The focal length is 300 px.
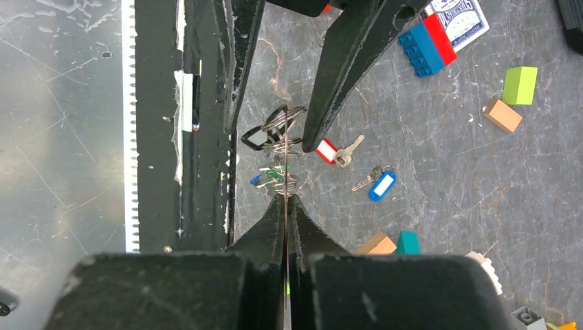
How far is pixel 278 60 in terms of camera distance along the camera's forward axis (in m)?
0.369

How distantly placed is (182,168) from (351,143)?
0.728 feet

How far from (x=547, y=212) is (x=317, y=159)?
0.390m

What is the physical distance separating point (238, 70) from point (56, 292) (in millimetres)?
416

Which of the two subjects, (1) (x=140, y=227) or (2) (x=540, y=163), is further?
(2) (x=540, y=163)

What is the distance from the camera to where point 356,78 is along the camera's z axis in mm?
140

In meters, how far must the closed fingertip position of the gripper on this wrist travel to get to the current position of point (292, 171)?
0.244

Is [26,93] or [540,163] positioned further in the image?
[540,163]

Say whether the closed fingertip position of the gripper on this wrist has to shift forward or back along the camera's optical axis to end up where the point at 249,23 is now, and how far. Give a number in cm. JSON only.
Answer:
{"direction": "back", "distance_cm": 2.9}

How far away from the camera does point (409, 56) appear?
38.5 cm

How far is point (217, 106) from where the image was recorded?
1.205 feet

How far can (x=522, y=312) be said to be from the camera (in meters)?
0.488

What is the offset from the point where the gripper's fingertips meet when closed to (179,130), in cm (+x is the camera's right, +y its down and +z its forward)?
(-13.3, -6.0, 21.3)

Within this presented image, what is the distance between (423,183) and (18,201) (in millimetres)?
520

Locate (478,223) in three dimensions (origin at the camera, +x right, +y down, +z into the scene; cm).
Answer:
(29.0, 8.8, 45.3)

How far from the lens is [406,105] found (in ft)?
1.324

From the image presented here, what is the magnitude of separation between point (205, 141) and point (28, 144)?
0.198 metres

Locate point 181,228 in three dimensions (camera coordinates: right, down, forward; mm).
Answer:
(-140, 81, 383)

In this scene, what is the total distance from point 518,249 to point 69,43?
0.687 m

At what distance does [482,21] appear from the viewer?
38.0 centimetres

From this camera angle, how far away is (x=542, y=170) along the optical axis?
455mm

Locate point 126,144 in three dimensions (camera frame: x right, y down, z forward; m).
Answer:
(-0.197, -0.026, 0.356)

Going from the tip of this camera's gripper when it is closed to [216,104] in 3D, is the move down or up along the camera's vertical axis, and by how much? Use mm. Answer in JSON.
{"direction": "up", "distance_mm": 93}

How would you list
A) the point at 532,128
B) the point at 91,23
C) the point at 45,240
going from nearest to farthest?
the point at 91,23 → the point at 45,240 → the point at 532,128

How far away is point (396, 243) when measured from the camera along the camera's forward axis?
43.7 centimetres

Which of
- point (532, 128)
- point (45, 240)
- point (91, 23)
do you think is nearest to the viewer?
point (91, 23)

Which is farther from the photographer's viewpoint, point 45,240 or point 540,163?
point 540,163
